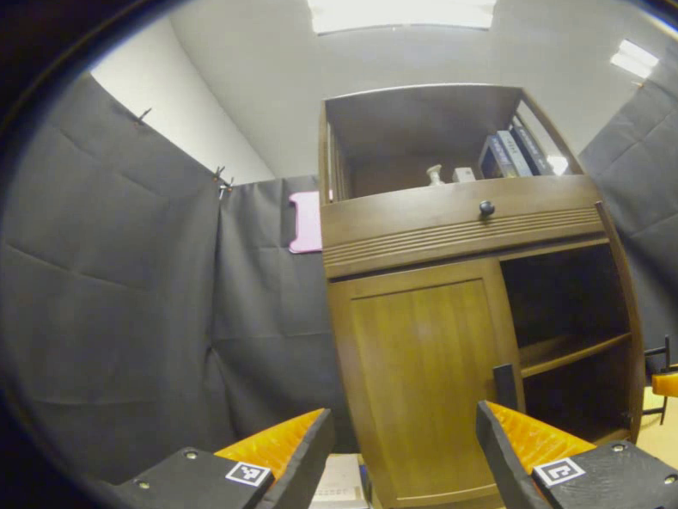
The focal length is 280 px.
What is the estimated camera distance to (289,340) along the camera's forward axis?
0.66 meters

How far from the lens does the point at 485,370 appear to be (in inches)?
8.64

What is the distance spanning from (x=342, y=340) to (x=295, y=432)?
16.1cm

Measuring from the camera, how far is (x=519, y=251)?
24.8 cm

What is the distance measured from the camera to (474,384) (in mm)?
217

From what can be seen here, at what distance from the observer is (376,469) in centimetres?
20.7

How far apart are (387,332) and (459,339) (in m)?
0.07

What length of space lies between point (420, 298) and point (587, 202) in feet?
0.89

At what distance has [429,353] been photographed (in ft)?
0.78

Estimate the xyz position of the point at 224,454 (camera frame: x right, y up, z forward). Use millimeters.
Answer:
(-52, -84, 73)

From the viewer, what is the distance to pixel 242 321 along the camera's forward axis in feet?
2.25

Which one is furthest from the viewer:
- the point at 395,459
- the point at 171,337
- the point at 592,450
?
the point at 171,337

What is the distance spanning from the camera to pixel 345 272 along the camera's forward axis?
0.899ft

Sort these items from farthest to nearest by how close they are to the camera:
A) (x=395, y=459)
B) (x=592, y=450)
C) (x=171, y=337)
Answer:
(x=171, y=337) > (x=395, y=459) > (x=592, y=450)

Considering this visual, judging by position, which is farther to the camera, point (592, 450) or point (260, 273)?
point (260, 273)

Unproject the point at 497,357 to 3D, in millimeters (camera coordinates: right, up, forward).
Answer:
(152, -116, 221)

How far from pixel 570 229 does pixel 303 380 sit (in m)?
0.66

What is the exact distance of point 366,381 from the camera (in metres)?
0.24

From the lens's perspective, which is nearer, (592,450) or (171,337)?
(592,450)

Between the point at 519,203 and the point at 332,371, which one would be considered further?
the point at 332,371

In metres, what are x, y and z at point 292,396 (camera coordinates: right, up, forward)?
(-0.139, -0.402, 0.611)

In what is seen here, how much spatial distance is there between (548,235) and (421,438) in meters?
0.29

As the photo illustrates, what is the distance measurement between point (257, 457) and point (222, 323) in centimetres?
69.7
